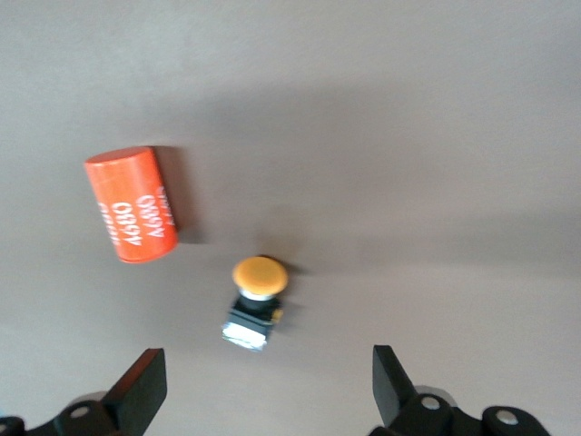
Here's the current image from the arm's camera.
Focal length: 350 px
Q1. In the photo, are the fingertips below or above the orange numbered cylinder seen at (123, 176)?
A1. Below.

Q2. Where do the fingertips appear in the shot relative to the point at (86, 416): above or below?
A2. Above.

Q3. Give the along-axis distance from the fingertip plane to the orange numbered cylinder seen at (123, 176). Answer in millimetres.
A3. Roughly 88mm.

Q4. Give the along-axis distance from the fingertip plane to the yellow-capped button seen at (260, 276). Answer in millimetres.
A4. Roughly 101mm.

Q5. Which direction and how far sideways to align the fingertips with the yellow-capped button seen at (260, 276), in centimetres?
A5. Left 1.4cm.

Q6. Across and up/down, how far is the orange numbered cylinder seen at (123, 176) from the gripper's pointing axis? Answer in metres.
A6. Left 0.108m, up 0.087m.

